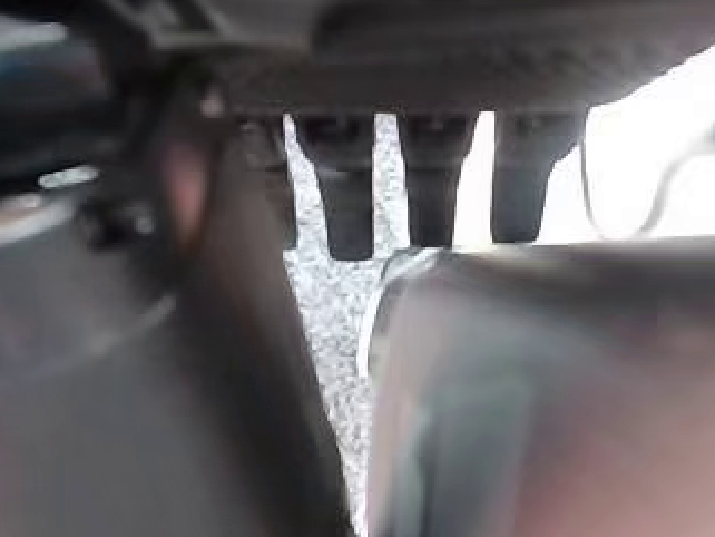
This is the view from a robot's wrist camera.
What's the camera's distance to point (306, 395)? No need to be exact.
8 cm.

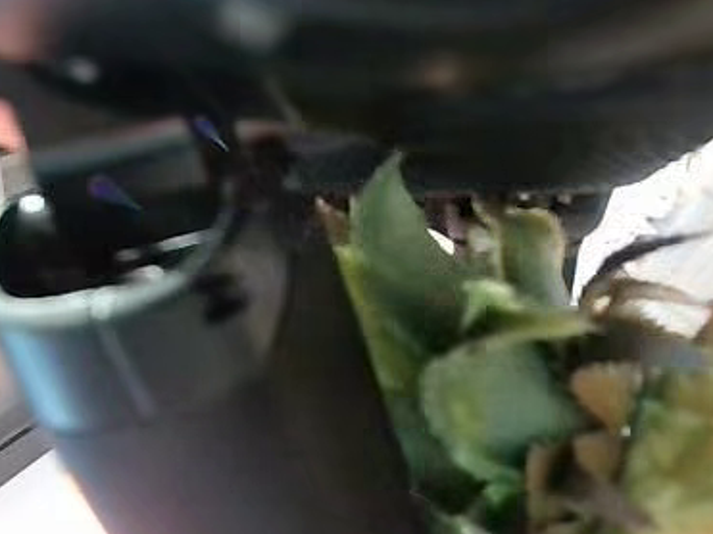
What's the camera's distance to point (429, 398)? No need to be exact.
7 cm.

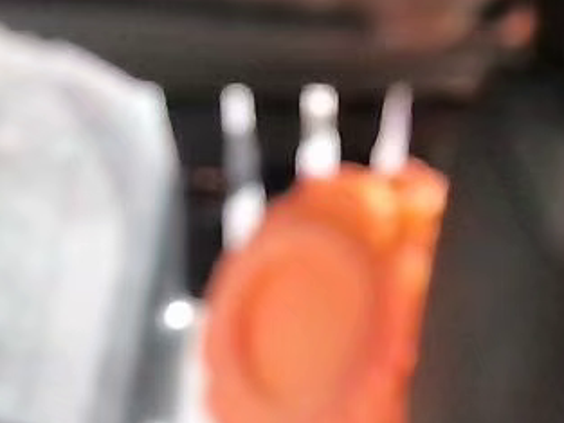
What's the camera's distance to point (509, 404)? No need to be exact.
5 cm.

